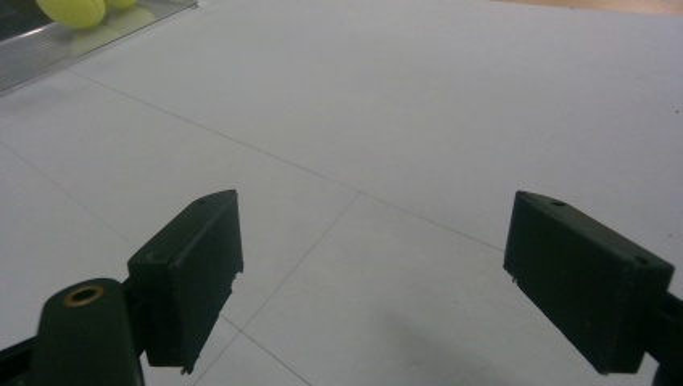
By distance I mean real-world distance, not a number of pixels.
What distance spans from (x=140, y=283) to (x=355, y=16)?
0.39 m

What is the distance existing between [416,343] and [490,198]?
8.8 cm

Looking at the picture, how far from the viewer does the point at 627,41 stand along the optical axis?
28.3 centimetres

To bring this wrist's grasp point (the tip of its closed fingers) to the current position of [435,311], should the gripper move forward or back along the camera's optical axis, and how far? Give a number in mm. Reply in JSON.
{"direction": "forward", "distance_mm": 33}

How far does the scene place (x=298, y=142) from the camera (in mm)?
235

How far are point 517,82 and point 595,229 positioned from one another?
0.22 metres

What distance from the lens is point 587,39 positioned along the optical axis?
0.29 meters

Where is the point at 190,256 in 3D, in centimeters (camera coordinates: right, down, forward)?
(-3.0, 1.3, 6.9)

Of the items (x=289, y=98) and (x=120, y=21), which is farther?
(x=120, y=21)

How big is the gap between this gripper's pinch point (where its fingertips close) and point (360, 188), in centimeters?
8.7

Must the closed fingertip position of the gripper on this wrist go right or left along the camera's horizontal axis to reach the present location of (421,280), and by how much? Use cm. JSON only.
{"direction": "right", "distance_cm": 2.7}

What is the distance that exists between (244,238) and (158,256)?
0.12 meters

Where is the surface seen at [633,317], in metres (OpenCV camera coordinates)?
(0.054, 0.023, 0.064)

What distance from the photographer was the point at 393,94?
264mm

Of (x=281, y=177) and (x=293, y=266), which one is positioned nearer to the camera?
(x=293, y=266)

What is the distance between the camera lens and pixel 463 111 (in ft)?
0.79

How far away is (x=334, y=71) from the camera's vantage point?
0.982 feet

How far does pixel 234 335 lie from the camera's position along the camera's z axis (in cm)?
14.7

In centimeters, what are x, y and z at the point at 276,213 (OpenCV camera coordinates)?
(-3.6, 1.1, 19.3)

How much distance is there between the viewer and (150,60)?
0.36m

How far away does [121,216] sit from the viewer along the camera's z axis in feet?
0.67

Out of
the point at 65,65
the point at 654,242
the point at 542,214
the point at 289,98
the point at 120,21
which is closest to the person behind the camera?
the point at 542,214

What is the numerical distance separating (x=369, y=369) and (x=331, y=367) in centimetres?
1.5

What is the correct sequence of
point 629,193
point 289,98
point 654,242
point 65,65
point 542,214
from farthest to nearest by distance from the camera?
point 65,65
point 289,98
point 629,193
point 654,242
point 542,214

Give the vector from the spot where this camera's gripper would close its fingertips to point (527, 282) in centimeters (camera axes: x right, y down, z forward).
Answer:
(4.0, 1.7, -2.2)

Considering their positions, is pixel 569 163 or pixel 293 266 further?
pixel 569 163

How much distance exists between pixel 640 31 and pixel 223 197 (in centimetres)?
37.1
